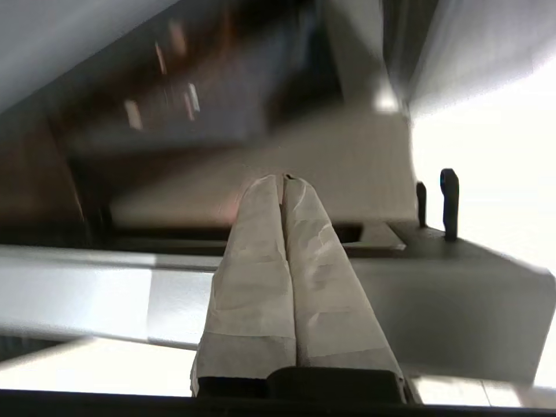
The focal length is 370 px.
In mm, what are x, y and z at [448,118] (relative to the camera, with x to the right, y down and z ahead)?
(151, -80, 346)

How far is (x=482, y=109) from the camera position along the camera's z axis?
340 mm

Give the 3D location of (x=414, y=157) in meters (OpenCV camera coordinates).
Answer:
(0.125, -0.046, 0.354)

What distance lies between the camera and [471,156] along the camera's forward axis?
345mm

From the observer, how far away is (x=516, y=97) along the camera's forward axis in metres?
0.333

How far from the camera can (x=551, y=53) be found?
0.325 m

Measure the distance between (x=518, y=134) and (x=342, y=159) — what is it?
0.147 m

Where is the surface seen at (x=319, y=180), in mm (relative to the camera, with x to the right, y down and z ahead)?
(38, -26, 354)

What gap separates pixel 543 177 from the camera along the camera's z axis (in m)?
0.334

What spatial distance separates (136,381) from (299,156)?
33.7cm

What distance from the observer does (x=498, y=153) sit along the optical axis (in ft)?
1.115

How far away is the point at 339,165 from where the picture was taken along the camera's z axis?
1.152ft

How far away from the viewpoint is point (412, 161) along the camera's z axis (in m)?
0.355

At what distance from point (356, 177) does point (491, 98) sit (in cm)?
13.1

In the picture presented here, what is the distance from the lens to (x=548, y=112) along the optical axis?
0.329m

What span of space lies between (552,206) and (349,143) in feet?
0.579
